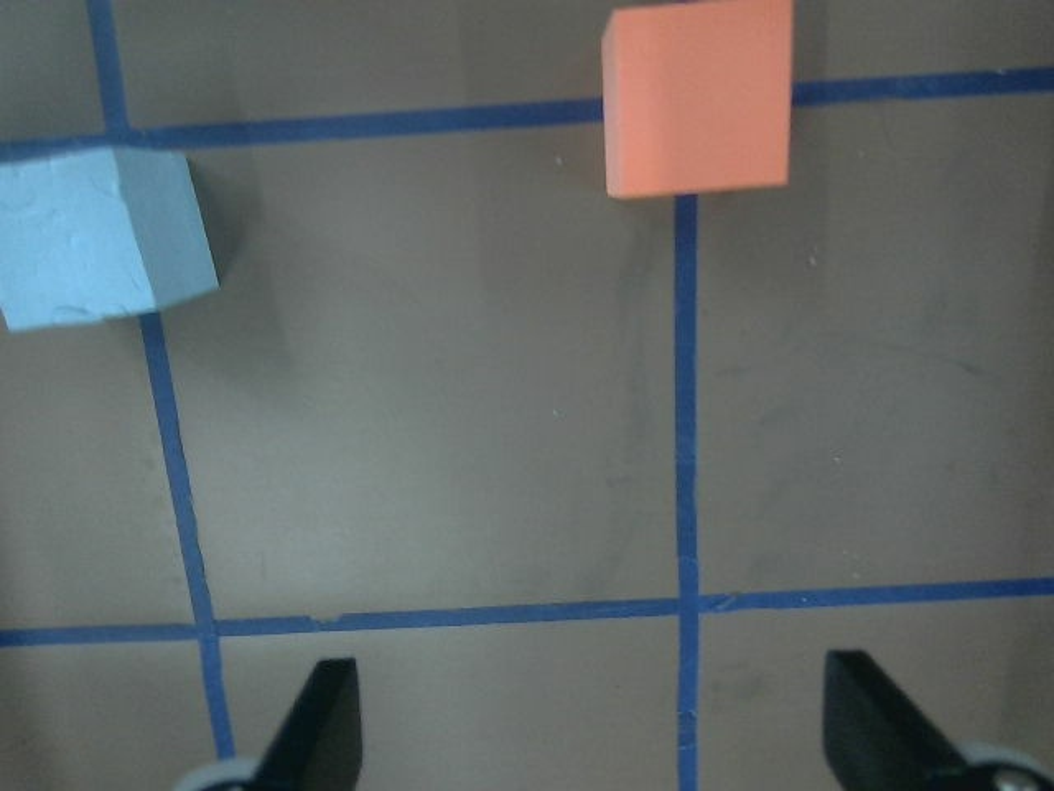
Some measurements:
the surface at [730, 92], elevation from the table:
0.063m.
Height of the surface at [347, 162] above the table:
0.000m.
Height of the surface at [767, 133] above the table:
0.062m.
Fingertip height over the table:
0.201m.
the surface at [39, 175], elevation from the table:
0.061m.
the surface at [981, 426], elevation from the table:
0.000m.
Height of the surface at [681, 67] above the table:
0.062m.
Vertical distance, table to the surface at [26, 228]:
0.061m.
